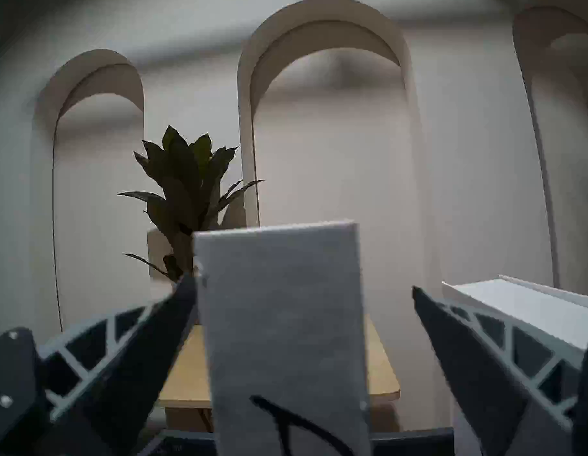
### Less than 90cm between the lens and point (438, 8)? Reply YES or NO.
NO

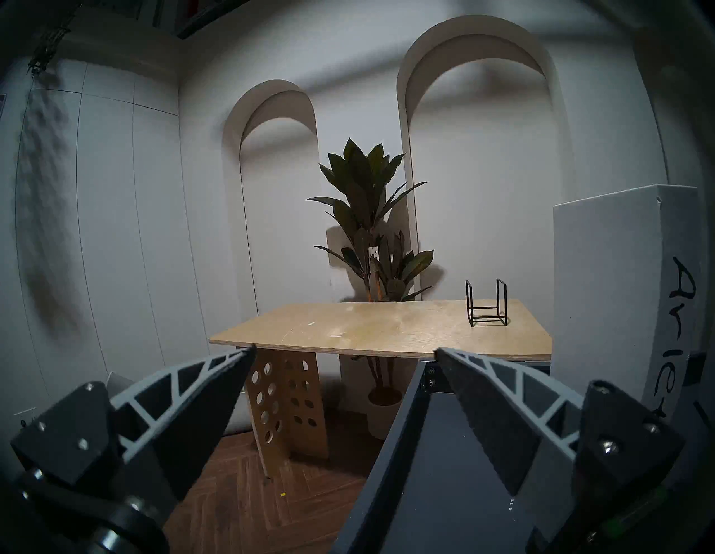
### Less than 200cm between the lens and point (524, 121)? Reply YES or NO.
YES

